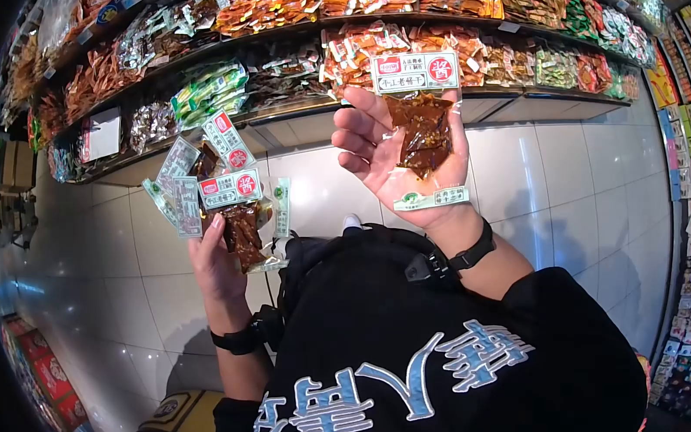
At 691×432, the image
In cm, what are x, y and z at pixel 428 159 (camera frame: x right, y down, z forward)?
(7.1, -4.9, 22.0)

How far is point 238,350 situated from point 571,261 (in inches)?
87.39

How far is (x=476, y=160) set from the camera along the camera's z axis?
1.528m

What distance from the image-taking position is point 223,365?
12.21 inches

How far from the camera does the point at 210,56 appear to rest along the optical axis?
2.366ft

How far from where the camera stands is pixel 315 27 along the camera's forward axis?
729 mm

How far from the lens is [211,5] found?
0.518m

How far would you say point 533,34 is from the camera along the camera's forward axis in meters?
0.730

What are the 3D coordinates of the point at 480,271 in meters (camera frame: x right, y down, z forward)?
(0.162, 0.070, 0.293)

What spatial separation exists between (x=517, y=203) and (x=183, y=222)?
178.3 centimetres

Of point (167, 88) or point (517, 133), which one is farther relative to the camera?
point (517, 133)

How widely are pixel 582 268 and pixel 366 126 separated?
231.7cm

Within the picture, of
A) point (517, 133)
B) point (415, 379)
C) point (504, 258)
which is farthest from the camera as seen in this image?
point (517, 133)

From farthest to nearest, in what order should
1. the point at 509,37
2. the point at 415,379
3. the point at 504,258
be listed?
1. the point at 509,37
2. the point at 504,258
3. the point at 415,379

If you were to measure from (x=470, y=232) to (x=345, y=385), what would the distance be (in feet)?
0.671

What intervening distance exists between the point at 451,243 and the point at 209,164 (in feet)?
0.931

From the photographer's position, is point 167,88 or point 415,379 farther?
point 167,88

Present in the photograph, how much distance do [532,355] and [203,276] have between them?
337 millimetres

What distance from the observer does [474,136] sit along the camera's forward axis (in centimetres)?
148.0

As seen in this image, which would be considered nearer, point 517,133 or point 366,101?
point 366,101

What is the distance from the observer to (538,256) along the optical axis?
1.485 metres

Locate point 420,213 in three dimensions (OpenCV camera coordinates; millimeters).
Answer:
(74, -2, 257)

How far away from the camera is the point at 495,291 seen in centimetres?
29.7
